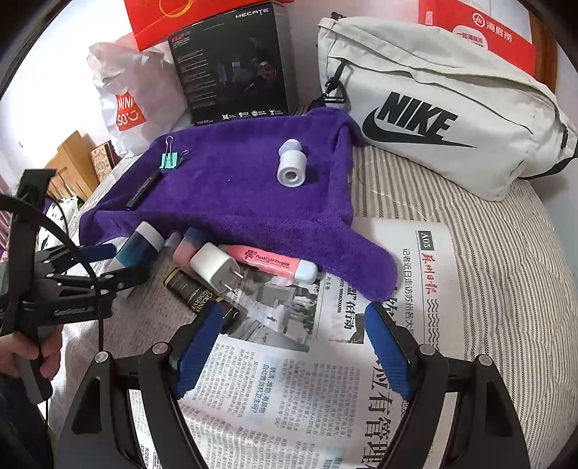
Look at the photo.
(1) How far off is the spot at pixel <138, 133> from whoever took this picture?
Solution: 0.333 m.
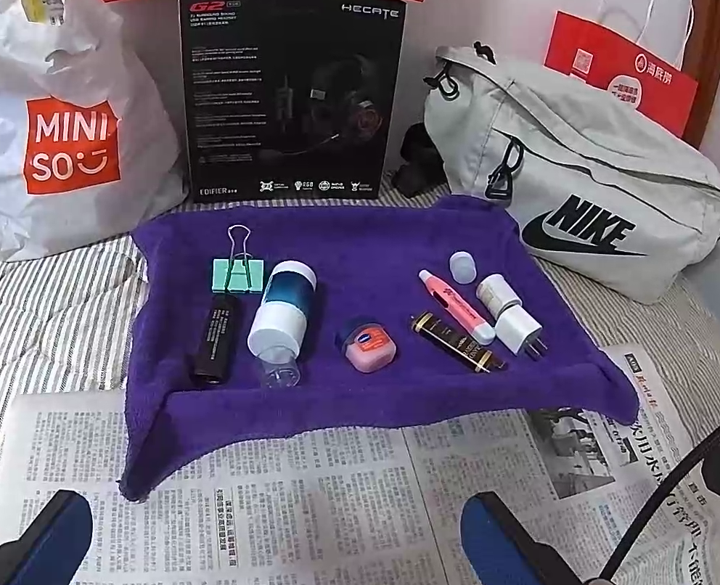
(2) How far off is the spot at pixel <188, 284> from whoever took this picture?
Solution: 0.334 m.
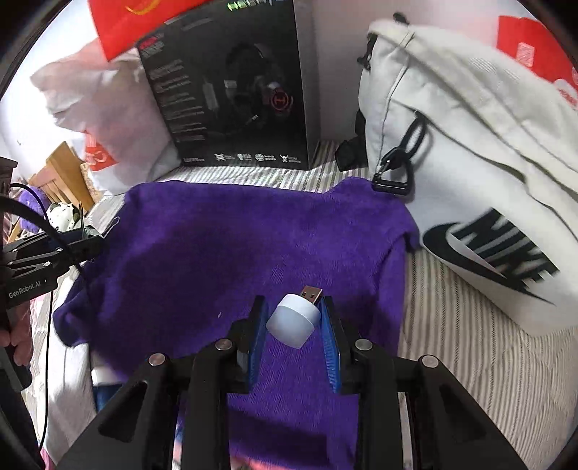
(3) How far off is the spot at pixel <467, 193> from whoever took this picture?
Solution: 0.112 m.
